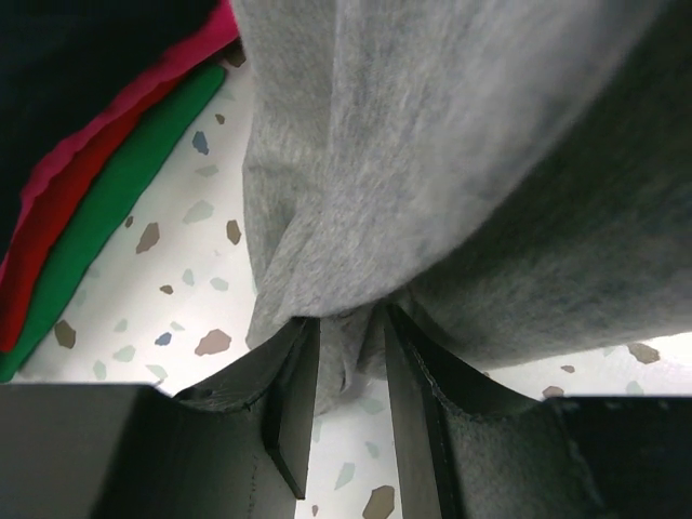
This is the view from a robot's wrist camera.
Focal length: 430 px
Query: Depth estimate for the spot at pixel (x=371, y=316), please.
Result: Around 18.4 cm.
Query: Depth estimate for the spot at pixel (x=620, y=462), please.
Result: Around 3.0 cm.
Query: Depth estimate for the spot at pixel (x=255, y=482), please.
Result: Around 6.2 cm.
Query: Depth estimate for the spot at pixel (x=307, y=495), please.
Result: Around 20.5 cm.
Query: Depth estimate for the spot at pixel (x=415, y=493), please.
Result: Around 8.2 cm.
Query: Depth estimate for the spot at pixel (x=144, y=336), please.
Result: Around 23.9 cm.
